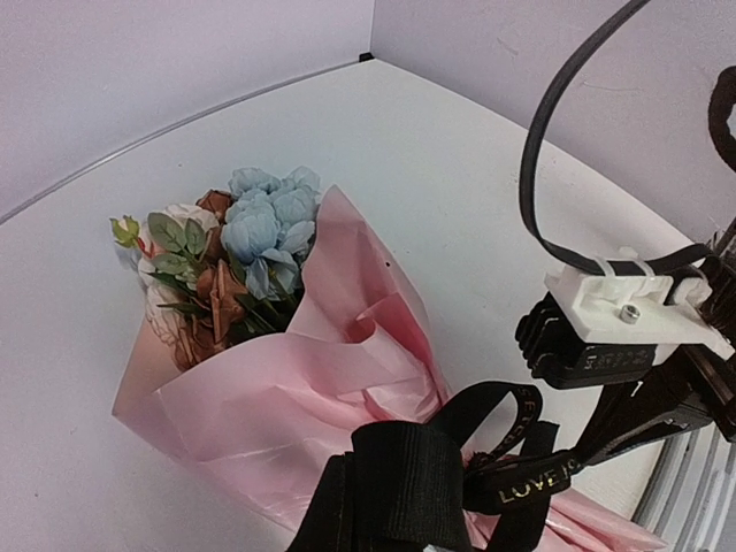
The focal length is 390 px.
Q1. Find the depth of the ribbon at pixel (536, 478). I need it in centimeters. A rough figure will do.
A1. 18

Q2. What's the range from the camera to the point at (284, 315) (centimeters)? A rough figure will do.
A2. 26

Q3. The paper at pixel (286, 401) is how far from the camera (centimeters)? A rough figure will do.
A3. 22

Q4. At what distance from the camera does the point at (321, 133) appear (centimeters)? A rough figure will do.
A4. 52

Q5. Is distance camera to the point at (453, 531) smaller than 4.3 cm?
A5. No.

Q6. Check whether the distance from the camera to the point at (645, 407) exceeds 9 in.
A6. No.

